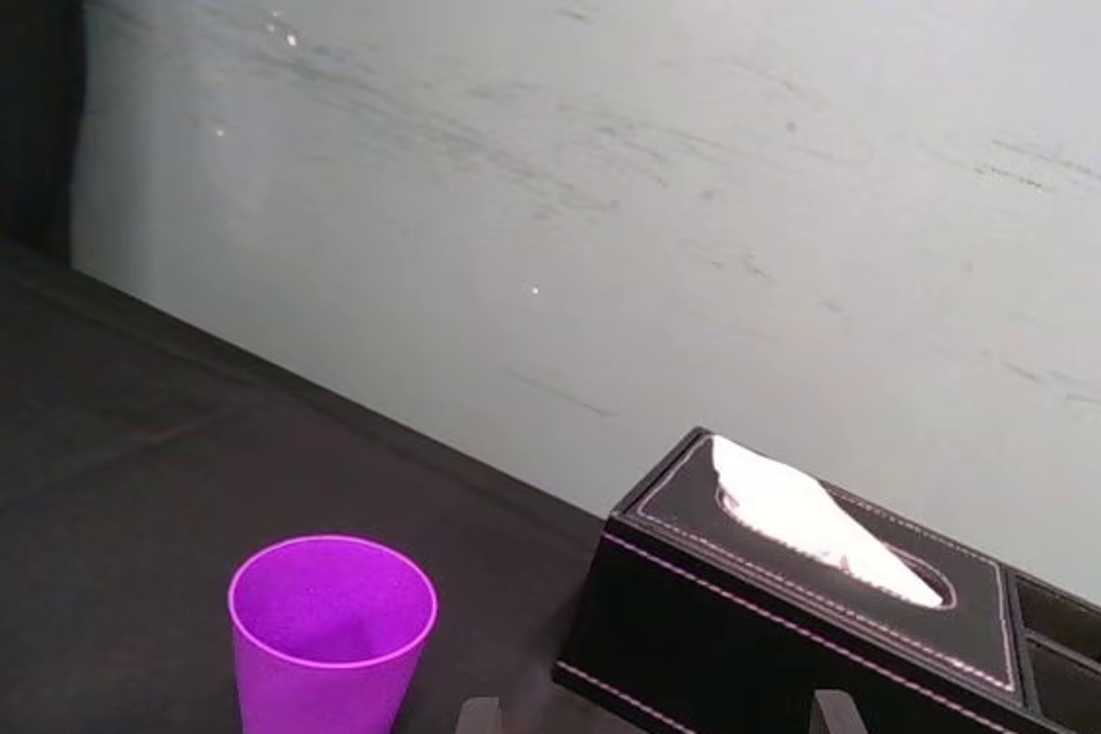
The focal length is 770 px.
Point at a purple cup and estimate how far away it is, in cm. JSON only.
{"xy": [331, 610], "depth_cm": 28.1}
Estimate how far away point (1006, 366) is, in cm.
59.8
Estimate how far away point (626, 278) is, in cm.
69.2
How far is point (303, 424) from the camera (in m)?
0.484
